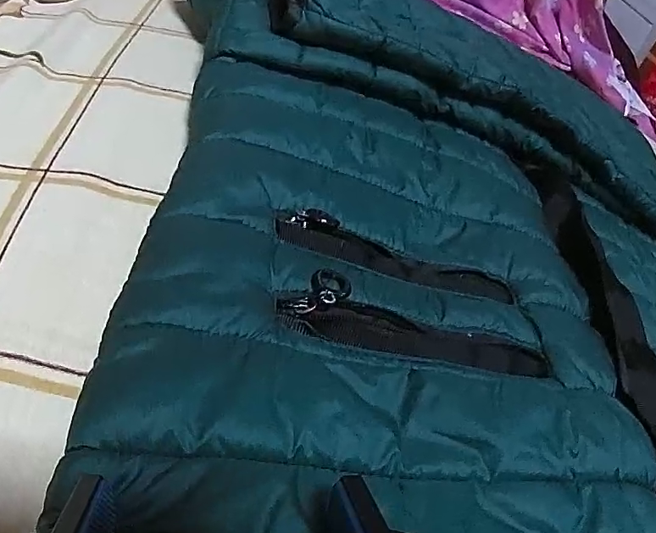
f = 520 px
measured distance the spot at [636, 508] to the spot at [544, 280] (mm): 118
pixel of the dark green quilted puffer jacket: [393, 312]
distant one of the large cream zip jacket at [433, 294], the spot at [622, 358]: Not in frame.
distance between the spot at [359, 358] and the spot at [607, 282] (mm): 192
